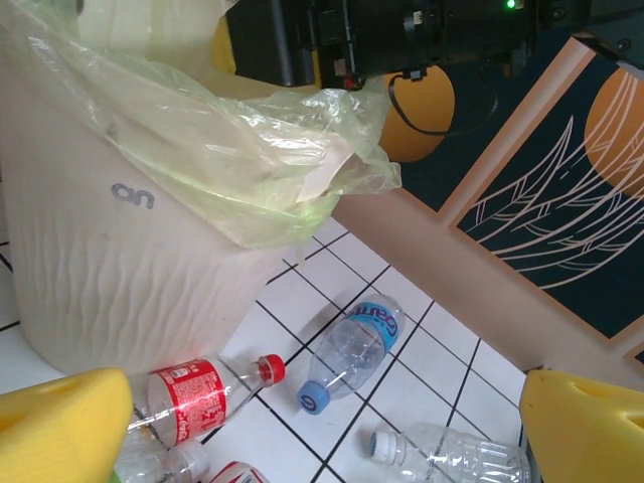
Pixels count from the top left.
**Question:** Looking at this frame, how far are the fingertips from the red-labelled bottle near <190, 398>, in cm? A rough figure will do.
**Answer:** 27 cm

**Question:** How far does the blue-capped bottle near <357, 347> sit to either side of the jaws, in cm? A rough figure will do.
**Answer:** right by 4 cm

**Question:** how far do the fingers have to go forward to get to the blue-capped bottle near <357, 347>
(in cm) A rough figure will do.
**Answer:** 28 cm

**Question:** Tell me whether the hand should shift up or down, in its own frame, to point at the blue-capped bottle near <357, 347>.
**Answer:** down

